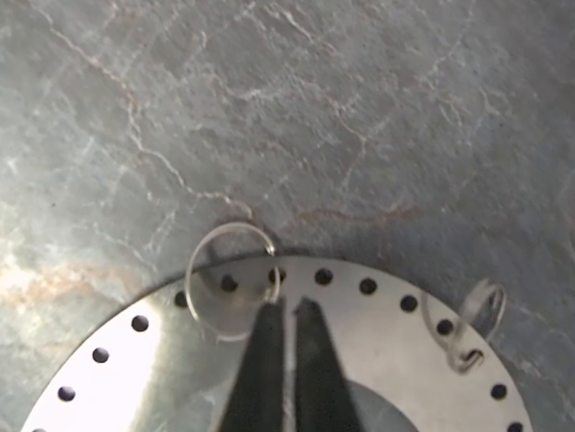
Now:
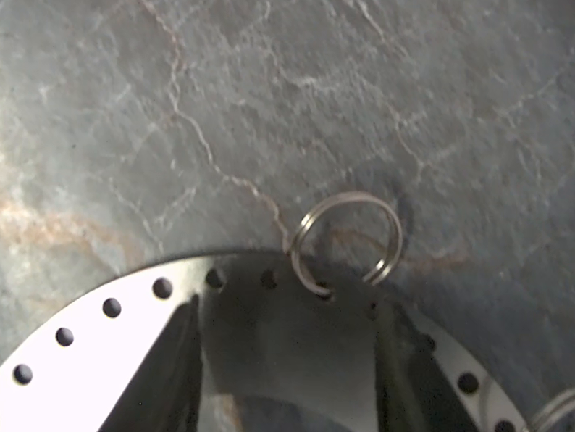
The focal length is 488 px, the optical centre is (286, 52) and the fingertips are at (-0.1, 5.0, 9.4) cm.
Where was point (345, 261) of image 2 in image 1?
[316, 236]
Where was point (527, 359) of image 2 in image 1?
[474, 270]
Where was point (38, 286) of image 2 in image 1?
[52, 333]
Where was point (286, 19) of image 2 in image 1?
[222, 43]
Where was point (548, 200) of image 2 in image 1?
[470, 141]
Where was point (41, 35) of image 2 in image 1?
out of view
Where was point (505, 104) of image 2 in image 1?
[423, 71]
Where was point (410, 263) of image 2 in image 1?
[369, 222]
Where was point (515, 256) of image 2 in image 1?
[451, 193]
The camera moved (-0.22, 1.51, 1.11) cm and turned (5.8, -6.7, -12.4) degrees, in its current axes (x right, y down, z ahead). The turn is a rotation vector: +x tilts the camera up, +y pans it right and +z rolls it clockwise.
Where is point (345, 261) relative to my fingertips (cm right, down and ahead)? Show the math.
Same point in image 1: (316, 236)
Lens distortion: small
With the camera's turn undone = (316, 236) rotated by (-5.8, 6.7, 12.4) degrees = (328, 305)
Disparity in y = 305 - 261 = 44 px
Pixels from centre = 305 - 52 = 253 px
Depth = (focal length * move down - pixels from centre * move ahead) / disparity = (488 * 1.51 - 253 * 1.11) / 44 = (736.88 - 280.83) / 44 = 456.05 / 44 = 10.4 cm
Right of the camera ~ 1.3 cm
Down from the camera ~ 4.2 cm
Offset = (right, down, depth) - fingertips = (1.3, 4.2, 10.4) - (-0.1, 5.0, 9.4) = (1.4, -0.8, 1.0) cm
Would closing now pinch that exact spot? maybe
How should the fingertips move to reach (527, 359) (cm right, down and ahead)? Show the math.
Same point in image 1: (474, 270)
Lens distortion: small, but non-square pixels can throw off triangulation
Depth by eye ~ 10.5 cm
Right of the camera ~ 5.2 cm
Down from the camera ~ 6.2 cm
Offset = (right, down, depth) - fingertips = (5.2, 6.2, 10.5) - (-0.1, 5.0, 9.4) = (5.3, 1.2, 1.1) cm
Would closing now pinch that exact spot? no
